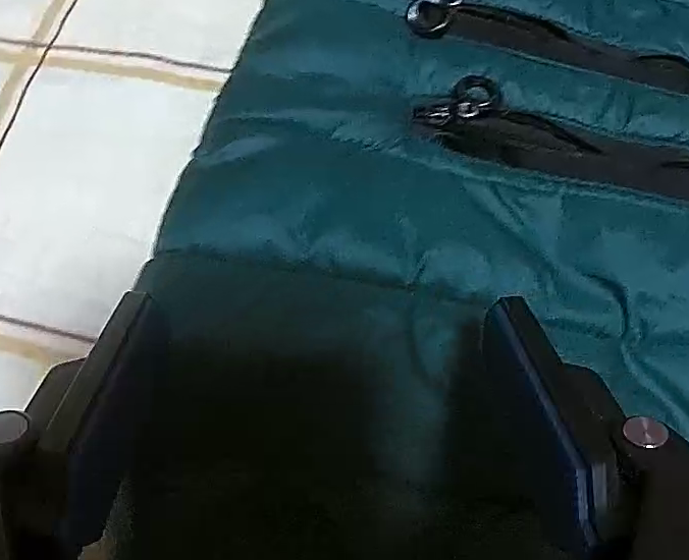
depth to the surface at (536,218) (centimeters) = 15.7
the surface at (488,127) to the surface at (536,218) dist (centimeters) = 3.1
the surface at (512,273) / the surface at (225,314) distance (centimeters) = 6.8
